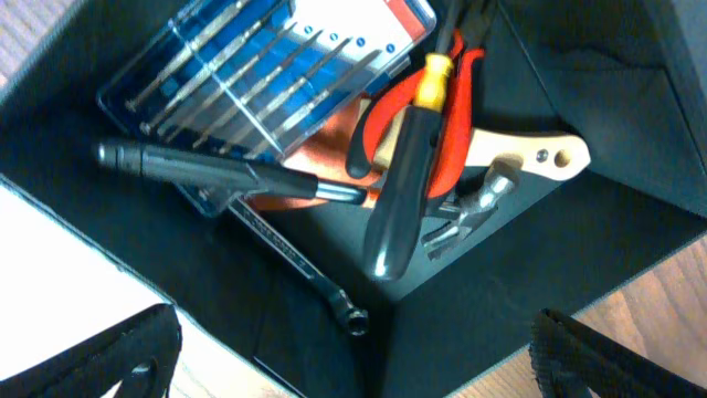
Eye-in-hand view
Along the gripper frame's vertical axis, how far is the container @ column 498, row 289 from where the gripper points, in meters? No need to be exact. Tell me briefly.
Move the gripper 0.05 m down.

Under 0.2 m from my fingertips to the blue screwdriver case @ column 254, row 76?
Yep.

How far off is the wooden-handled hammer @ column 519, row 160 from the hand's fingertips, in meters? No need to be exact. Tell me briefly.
Something like 0.13 m.

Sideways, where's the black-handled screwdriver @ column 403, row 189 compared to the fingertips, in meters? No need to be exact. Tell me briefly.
Should be 0.02 m right.

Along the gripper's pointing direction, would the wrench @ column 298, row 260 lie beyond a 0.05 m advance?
Yep.

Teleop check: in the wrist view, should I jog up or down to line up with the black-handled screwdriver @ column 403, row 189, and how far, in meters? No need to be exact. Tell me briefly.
Target offset 0.01 m up.

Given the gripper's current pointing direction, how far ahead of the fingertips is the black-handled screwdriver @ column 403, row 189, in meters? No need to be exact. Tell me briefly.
The black-handled screwdriver @ column 403, row 189 is 0.06 m ahead.

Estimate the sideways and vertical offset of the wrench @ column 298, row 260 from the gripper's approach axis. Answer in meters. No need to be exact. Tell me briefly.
Move 0.03 m left and 0.04 m down.

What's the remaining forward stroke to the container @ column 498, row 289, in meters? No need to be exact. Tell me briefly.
Approximately 0.08 m.

